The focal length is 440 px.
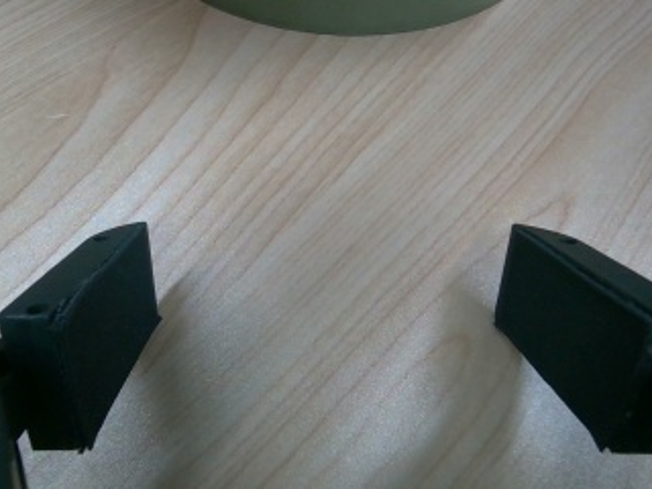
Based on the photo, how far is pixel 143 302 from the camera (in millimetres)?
83

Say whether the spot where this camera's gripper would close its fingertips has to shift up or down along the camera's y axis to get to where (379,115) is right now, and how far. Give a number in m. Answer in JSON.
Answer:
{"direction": "up", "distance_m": 0.045}

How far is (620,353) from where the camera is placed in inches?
2.61

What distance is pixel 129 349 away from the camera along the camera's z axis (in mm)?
78

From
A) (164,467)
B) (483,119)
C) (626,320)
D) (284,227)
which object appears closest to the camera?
(626,320)

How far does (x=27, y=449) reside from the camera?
0.082m

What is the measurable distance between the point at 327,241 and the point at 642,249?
0.079 meters

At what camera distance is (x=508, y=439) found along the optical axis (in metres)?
0.094

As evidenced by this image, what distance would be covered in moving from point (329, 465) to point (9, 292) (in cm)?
8.4

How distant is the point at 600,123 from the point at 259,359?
11.8cm

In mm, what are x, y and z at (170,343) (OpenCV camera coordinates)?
(-35, 22, 97)

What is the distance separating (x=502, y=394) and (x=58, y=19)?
0.172 meters

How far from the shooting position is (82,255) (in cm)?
7.4

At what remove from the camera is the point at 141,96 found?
12.8cm

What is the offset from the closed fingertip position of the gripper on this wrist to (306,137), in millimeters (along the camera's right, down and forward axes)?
(-6, -38, 11)

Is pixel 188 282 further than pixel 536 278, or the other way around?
pixel 188 282

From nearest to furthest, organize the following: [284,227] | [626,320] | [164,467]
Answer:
[626,320] < [164,467] < [284,227]

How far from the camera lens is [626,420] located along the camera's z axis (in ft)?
0.219

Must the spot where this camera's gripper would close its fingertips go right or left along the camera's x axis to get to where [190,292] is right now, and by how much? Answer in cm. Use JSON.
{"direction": "left", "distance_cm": 3.3}

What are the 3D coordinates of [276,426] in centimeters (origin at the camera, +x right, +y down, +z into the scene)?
(-1.1, 3.8, 9.2)

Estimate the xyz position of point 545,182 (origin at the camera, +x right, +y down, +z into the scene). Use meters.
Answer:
(0.059, -0.017, 0.124)

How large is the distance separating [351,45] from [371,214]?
62 millimetres

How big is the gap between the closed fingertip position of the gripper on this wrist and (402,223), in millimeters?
23

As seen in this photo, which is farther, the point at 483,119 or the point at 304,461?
the point at 483,119

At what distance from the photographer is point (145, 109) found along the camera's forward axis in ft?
0.412

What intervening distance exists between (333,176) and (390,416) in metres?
0.062

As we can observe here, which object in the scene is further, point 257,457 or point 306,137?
point 306,137
